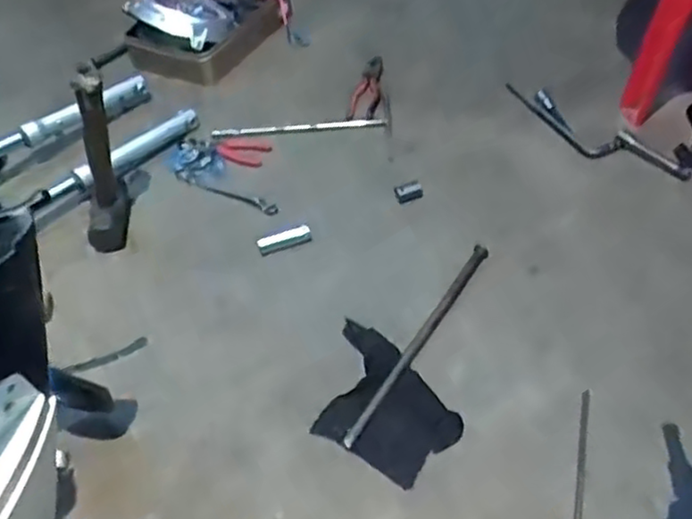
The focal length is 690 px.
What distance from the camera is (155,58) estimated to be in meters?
1.413

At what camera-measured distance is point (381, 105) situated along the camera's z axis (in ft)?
4.148

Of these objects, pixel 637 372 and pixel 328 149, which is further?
pixel 328 149

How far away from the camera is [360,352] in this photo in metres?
0.882

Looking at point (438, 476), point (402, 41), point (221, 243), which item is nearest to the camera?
point (438, 476)

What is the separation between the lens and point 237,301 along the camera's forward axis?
957mm

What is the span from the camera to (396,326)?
893 millimetres

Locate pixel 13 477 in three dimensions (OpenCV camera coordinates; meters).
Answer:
(-0.143, 0.094, 0.300)

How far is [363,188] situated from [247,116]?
370mm

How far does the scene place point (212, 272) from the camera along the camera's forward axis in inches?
39.77

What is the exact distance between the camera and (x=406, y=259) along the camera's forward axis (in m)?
1.000

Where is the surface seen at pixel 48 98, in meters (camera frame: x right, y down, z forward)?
(-0.605, -0.328, 1.420)

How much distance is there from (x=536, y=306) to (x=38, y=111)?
1.054 m

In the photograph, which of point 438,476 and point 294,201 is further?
point 294,201

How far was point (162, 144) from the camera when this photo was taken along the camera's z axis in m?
1.210

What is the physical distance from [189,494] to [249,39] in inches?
36.97

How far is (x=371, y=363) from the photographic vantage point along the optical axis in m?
0.869

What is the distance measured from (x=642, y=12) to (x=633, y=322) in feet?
2.489

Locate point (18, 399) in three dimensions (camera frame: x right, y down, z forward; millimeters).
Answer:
(-145, 62, 308)

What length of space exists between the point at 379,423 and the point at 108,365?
1.209ft

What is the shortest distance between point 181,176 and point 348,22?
0.660 m

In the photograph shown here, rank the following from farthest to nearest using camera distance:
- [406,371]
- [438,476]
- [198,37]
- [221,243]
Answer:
[198,37] > [221,243] > [406,371] > [438,476]

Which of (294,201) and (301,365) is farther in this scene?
(294,201)
